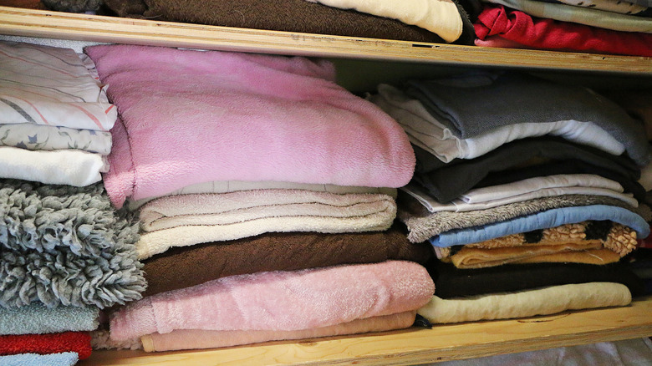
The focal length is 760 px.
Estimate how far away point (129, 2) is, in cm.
89.3
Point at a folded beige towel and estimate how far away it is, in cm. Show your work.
Pixel: (257, 215)
Edges: (144, 225), (394, 207)
Apparent size = √((394 - 144)² + (225 - 207)²) = 251 px
Real size ≈ 31.4 cm
Distance from the camera = focal length × real size / apparent size = 760 × 31.4 / 251 = 95.1 cm
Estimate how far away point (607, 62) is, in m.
1.033
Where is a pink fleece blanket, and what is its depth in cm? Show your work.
Pixel: (241, 123)
Edges: (118, 108), (409, 143)
Apparent size = √((409 - 118)² + (143 - 108)²) = 293 px
Real size ≈ 36.9 cm
Distance from the camera = focal length × real size / apparent size = 760 × 36.9 / 293 = 95.7 cm
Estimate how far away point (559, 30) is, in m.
1.001
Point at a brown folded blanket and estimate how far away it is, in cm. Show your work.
Pixel: (276, 256)
Edges: (143, 268), (429, 246)
Apparent size = √((429 - 143)² + (268 - 246)²) = 287 px
Real size ≈ 35.8 cm
Distance from the camera = focal length × real size / apparent size = 760 × 35.8 / 287 = 94.8 cm
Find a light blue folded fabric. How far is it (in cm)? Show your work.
Pixel: (542, 223)
Edges: (430, 240), (640, 216)
Apparent size = √((640 - 430)² + (240 - 216)²) = 211 px
Real size ≈ 29.6 cm
Distance from the camera = focal length × real size / apparent size = 760 × 29.6 / 211 = 106.6 cm
